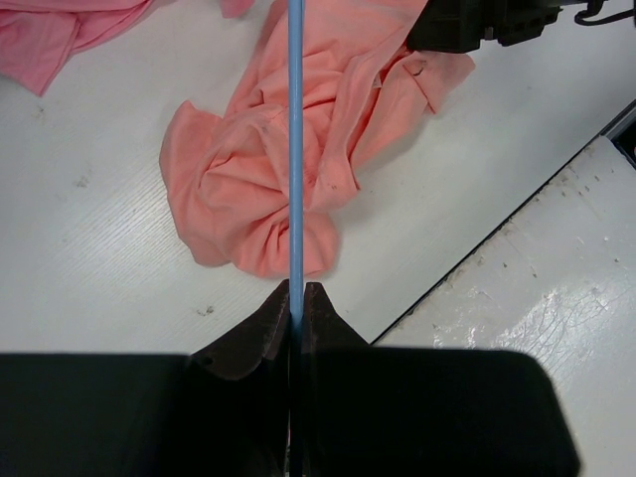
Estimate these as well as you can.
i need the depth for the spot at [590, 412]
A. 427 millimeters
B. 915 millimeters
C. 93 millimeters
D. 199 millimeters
A. 427 millimeters
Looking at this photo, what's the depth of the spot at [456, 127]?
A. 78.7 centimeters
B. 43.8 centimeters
B. 43.8 centimeters
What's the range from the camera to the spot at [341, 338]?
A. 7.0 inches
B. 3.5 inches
B. 3.5 inches
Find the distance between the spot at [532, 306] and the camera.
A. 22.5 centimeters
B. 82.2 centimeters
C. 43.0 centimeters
C. 43.0 centimeters
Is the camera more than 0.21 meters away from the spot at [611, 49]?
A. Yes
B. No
A. Yes
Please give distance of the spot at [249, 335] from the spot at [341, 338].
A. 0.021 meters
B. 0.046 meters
A. 0.021 meters
